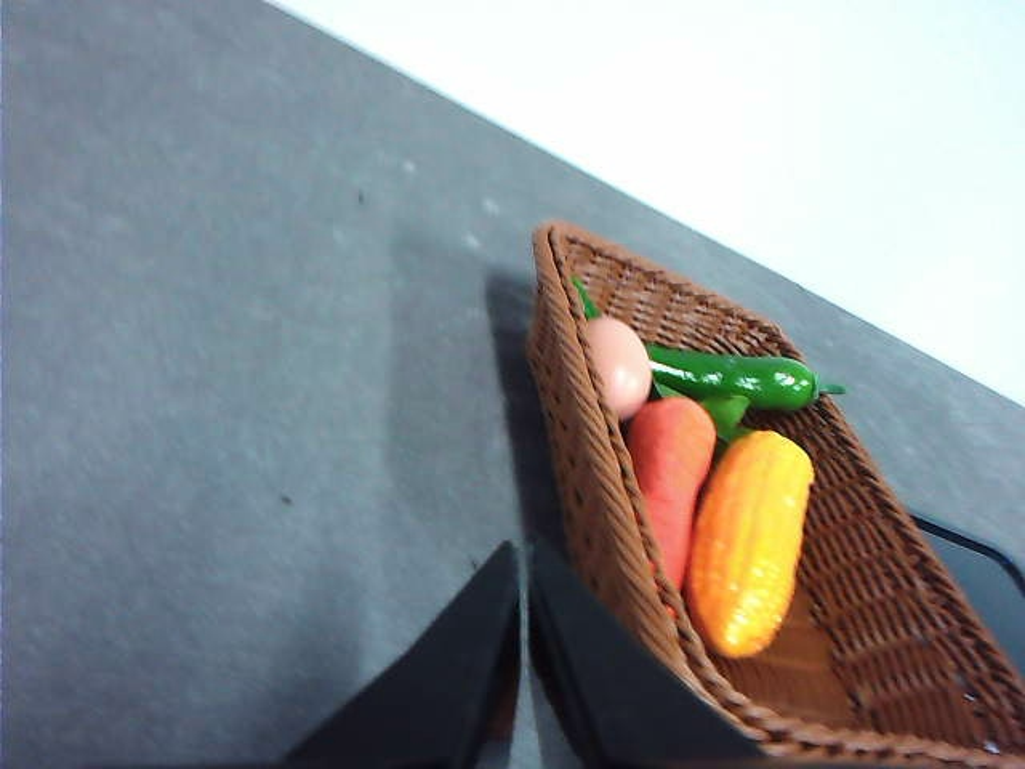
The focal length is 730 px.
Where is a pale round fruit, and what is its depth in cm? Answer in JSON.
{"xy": [619, 367], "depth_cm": 35.8}
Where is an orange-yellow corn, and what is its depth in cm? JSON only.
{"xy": [750, 542], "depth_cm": 29.2}
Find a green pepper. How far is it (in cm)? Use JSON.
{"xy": [735, 380], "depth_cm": 41.8}
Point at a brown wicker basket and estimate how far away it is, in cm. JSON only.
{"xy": [897, 609], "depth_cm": 33.6}
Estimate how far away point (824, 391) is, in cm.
42.4
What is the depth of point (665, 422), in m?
0.338
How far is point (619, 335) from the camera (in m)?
0.368
